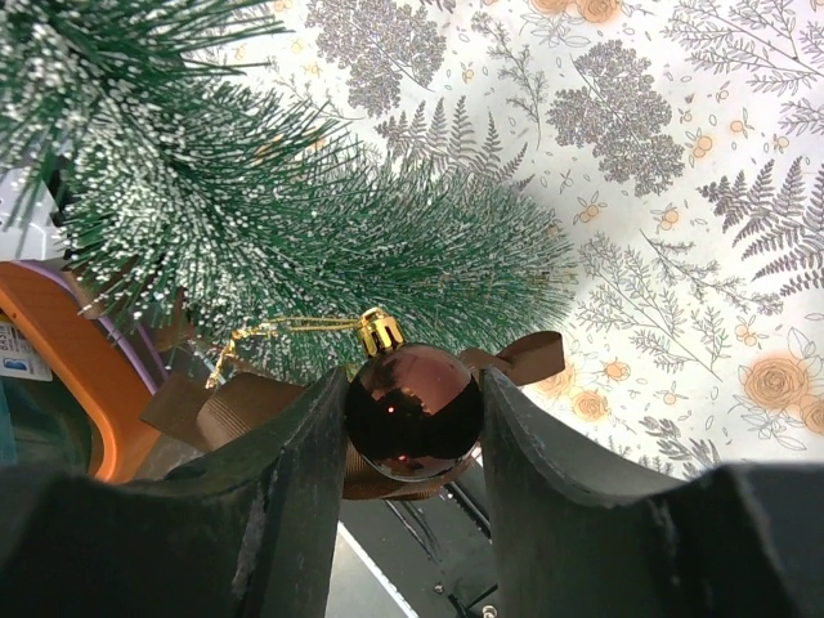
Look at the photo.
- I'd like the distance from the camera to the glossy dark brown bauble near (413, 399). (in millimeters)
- Looks like 130 mm.
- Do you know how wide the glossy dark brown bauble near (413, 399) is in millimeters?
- Close to 36 mm.
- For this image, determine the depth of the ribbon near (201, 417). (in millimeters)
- The depth is 160 mm.
